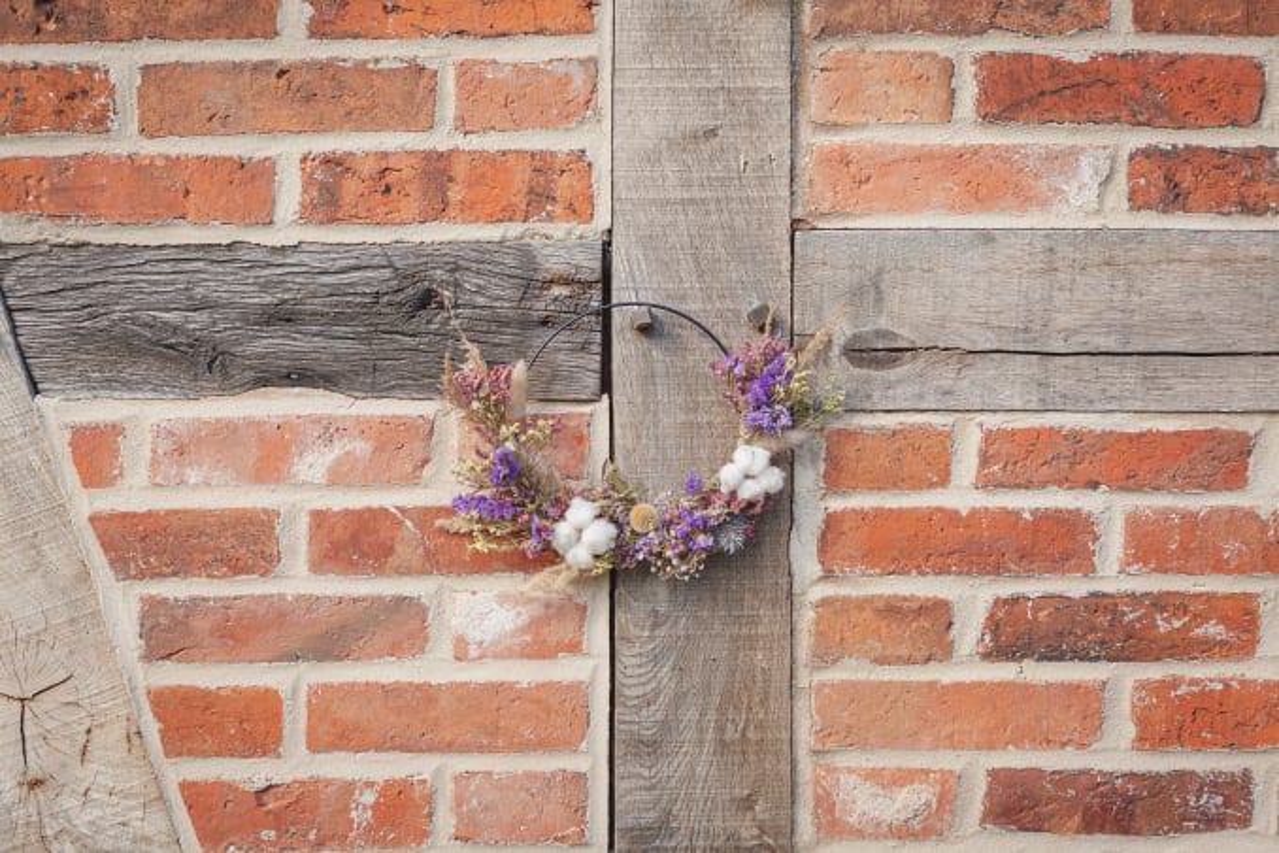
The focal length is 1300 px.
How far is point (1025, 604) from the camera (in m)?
1.082
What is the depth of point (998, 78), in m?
1.060
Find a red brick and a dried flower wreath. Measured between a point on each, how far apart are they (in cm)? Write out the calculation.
Red brick: at (285, 99), depth ≈ 106.5 cm
Dried flower wreath: at (614, 502), depth ≈ 105.8 cm
Difference in the image plane ≈ 42.5 cm
Depth difference = 106.5 - 105.8 = 0.7 cm
Distance = sqrt(difference in the image plane^2 + depth difference^2) = sqrt(42.5^2 + 0.7^2) = 42.5 cm
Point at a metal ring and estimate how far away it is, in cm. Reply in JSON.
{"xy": [631, 304], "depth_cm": 105.9}
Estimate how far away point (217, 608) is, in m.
1.085
